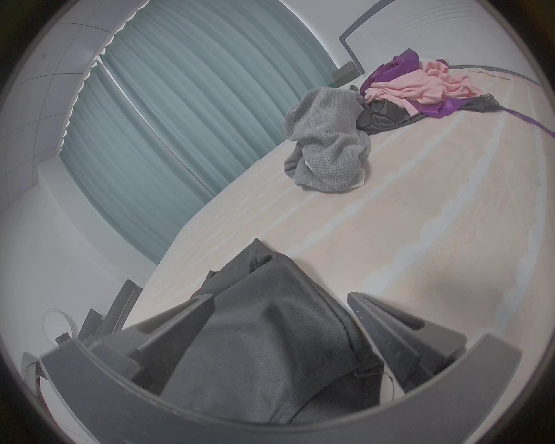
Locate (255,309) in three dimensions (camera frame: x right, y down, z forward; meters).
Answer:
(-0.017, 0.068, 0.107)

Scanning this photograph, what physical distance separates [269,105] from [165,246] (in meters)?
2.168

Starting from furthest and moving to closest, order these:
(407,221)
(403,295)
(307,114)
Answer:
(307,114), (407,221), (403,295)

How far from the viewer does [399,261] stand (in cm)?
8.6

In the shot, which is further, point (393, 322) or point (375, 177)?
point (375, 177)

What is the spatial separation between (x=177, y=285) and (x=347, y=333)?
40.0cm

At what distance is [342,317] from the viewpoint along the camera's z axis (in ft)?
0.249

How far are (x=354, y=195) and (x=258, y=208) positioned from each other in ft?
0.669

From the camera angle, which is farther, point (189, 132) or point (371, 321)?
point (189, 132)

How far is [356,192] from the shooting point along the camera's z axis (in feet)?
0.539

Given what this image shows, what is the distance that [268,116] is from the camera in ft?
3.729

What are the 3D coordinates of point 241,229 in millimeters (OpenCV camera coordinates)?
(-71, 16, 294)

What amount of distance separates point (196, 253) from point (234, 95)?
1.311m

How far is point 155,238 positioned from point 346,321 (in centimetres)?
241.3

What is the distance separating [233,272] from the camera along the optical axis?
0.527 feet

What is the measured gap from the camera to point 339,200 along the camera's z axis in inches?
6.78

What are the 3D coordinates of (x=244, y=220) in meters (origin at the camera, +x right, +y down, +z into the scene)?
(-0.070, -0.003, 0.321)

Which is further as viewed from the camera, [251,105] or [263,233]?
[251,105]

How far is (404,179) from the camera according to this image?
12.6cm

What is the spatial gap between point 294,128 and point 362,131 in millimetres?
136

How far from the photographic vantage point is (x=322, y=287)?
0.112m

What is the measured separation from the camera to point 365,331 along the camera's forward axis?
2.64 inches

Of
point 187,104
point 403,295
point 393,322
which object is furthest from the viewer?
point 187,104
